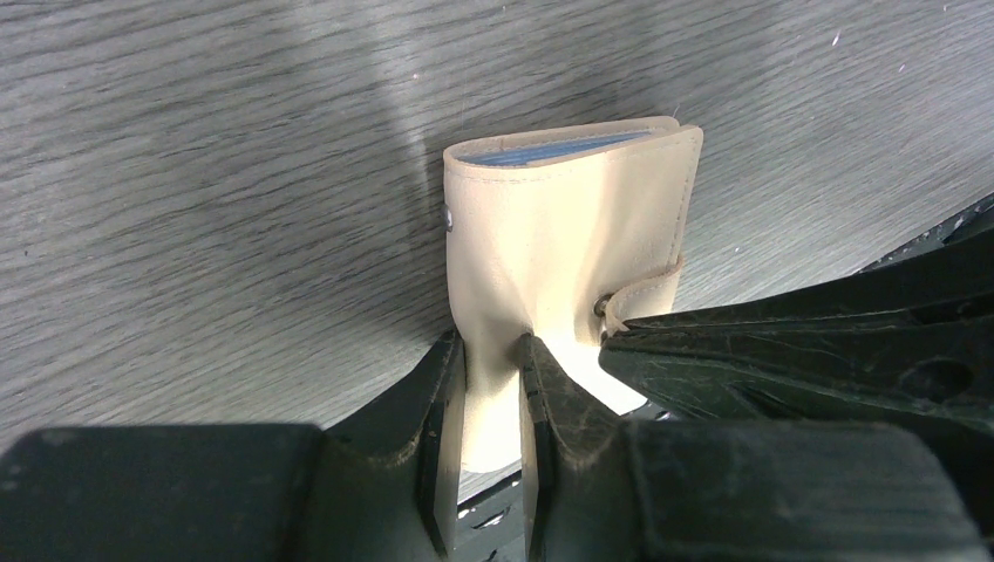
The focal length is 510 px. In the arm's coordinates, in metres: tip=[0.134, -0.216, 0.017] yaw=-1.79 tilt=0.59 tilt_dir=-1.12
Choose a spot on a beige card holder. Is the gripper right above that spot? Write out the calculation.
Beige card holder: pixel (567, 198)
Where the gripper would land: (486, 344)
Offset right in the picture ≈ 0.015 m
Offset up in the picture ≈ 0.047 m
Picture right, in the arm's axes = (cos(yaw), sin(yaw)) = (cos(-1.79), sin(-1.79)) = (-0.217, -0.976)
Picture up, in the arm's axes = (-sin(yaw), cos(yaw)) = (0.976, -0.217)
Move = offset right × picture right + offset up × picture up = 0.015 × (-0.217, -0.976) + 0.047 × (0.976, -0.217) = (0.043, -0.025) m
Target = tip + move = (0.134, -0.216) + (0.043, -0.025) = (0.177, -0.241) m
Length of the move = √(0.043² + (-0.025)²) = 0.050 m
Lined up (within 0.02 m)? 0.050 ≥ 0.02, so no
